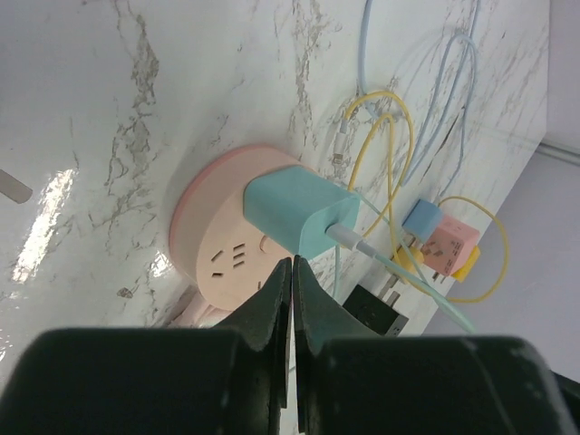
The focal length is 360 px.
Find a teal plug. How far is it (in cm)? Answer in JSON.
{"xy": [291, 203], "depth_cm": 16.2}
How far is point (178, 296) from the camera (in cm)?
22.4
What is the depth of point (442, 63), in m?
0.319
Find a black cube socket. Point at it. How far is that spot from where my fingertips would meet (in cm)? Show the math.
Where the fingertips would meet: pixel (291, 263), depth ≈ 14.9 cm
Black cube socket: pixel (365, 307), depth ≈ 41.3 cm
Forward = object depth − fingertip depth = 41.3 − 14.9 = 26.4 cm
Right of the fingertips ≈ 8.4 cm
Down from the fingertips ≈ 8.5 cm
Straight-line distance = √(forward² + right² + down²) = √(26.4² + 8.4² + 8.5²) = 29.0 cm
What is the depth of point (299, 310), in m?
0.089
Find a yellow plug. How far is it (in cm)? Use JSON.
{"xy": [405, 258], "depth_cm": 45.6}
